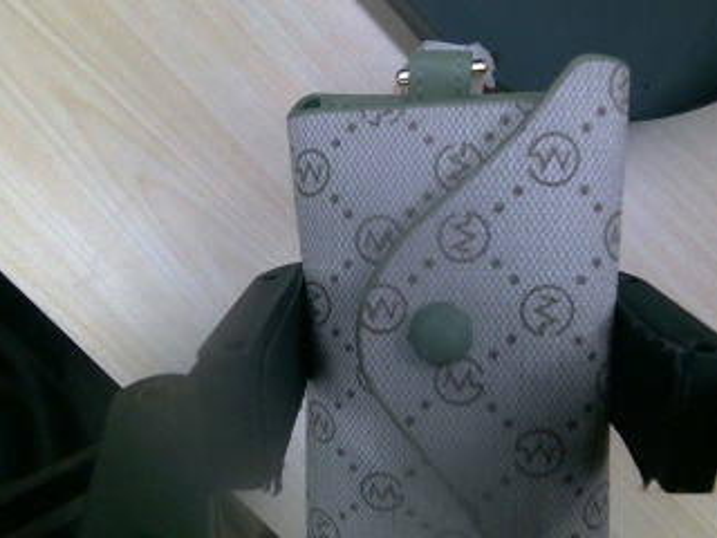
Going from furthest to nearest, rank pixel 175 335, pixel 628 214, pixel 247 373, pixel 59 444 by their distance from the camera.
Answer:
pixel 59 444 → pixel 175 335 → pixel 628 214 → pixel 247 373

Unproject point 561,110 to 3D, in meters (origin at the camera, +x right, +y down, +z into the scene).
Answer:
(0.030, -0.024, 0.070)

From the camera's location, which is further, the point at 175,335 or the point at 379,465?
the point at 175,335

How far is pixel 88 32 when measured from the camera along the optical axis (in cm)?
18.6

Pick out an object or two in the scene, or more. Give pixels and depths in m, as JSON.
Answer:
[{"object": "grey pouch", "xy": [464, 326], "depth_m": 0.077}]

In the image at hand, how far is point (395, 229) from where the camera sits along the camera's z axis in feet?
0.26

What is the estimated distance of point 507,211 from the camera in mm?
73

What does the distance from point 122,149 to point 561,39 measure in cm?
16.5

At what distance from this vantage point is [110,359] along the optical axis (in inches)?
8.22

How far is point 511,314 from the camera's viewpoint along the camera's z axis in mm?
76

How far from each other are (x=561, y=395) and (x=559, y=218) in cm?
2.9

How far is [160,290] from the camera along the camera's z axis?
20.1 centimetres

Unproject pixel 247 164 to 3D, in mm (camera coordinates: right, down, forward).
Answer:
(-41, -39, 187)

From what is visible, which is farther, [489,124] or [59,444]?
[59,444]

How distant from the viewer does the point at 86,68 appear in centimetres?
18.9

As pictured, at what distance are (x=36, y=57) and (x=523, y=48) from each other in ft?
0.58

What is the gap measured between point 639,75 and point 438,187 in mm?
128

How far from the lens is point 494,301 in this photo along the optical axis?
0.249 feet
